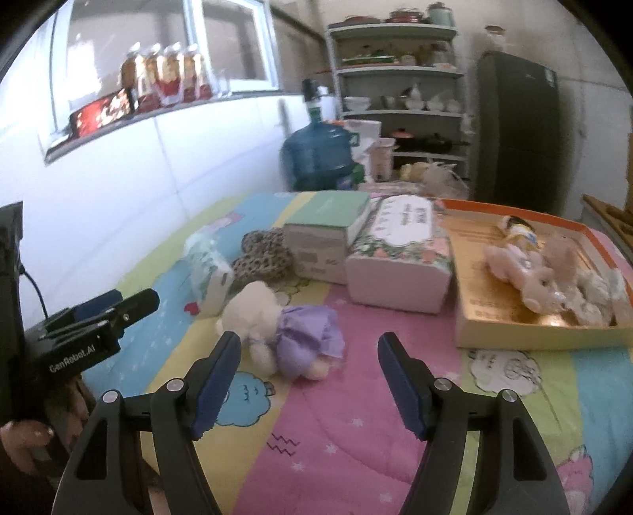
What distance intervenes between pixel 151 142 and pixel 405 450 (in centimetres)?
60.7

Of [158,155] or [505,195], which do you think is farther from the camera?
[505,195]

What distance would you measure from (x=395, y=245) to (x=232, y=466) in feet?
0.671

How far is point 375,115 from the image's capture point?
64.86 inches

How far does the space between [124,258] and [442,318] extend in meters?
0.505

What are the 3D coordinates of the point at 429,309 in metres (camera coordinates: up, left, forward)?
(-0.032, -0.101, 0.189)

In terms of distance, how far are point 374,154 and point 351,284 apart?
1.230m

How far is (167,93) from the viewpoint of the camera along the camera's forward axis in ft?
1.199

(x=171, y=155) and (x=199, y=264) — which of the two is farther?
(x=171, y=155)

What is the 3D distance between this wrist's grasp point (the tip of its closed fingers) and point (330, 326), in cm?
4.3

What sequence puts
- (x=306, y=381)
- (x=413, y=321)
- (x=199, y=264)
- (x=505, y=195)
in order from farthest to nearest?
(x=505, y=195)
(x=199, y=264)
(x=413, y=321)
(x=306, y=381)

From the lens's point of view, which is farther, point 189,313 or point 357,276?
point 189,313

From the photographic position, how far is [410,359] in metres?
0.089

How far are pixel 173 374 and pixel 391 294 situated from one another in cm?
20.9

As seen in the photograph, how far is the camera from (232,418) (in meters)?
0.151

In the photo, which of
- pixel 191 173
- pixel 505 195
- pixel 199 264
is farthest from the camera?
pixel 505 195

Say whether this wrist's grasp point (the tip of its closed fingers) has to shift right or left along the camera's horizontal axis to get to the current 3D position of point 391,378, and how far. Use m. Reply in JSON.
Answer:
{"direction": "right", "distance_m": 0.033}

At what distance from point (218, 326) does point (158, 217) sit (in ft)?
1.260

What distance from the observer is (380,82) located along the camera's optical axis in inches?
59.86

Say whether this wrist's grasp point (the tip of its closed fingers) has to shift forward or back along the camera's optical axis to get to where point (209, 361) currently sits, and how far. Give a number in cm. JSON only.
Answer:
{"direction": "back", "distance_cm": 4.3}

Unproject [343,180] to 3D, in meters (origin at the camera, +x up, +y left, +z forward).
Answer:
(0.368, -0.131, 0.941)

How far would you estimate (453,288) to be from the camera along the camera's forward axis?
19.1 cm

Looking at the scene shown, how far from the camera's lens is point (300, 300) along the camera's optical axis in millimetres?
239

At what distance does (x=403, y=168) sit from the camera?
52.83 inches

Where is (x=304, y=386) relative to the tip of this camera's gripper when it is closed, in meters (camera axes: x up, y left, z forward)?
(-0.048, 0.006, 0.038)

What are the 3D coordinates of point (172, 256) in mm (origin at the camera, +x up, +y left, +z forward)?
(25, 238, 371)

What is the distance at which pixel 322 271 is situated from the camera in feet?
0.805
